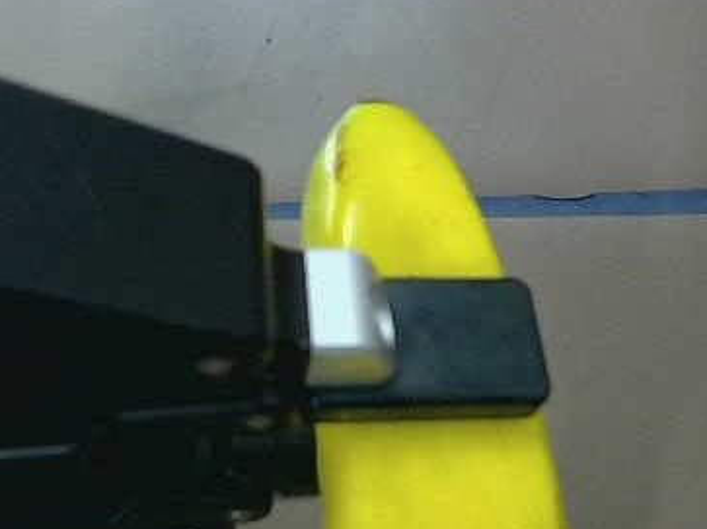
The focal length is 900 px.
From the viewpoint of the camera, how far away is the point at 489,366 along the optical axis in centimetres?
12.4

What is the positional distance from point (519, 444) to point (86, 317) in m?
0.066

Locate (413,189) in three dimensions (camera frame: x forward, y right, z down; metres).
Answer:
(0.147, 0.010, -0.012)

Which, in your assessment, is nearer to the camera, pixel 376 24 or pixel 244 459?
pixel 244 459

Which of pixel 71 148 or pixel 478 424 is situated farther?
pixel 478 424

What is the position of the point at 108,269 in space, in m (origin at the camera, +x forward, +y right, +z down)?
(0.092, -0.025, 0.001)

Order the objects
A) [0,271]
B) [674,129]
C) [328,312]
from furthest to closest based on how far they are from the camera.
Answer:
[674,129], [328,312], [0,271]

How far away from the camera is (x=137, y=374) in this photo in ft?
0.336

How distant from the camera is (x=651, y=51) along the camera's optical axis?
371 mm

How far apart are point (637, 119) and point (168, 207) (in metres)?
0.306

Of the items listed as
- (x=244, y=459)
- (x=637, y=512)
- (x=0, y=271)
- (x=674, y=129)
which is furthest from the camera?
(x=674, y=129)

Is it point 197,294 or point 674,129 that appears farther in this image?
point 674,129

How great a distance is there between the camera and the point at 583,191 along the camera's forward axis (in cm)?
37.5

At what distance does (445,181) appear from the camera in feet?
0.490

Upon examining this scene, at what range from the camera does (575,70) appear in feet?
1.293

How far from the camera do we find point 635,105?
369 mm

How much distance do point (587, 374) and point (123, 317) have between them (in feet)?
0.940

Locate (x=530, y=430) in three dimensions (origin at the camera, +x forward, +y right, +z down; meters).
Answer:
(0.130, 0.026, 0.024)

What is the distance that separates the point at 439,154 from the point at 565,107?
0.840 ft

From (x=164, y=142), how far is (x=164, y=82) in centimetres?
54.4

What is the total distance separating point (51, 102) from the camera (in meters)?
0.094

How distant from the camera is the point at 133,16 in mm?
676

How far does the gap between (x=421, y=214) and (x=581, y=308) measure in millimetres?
233
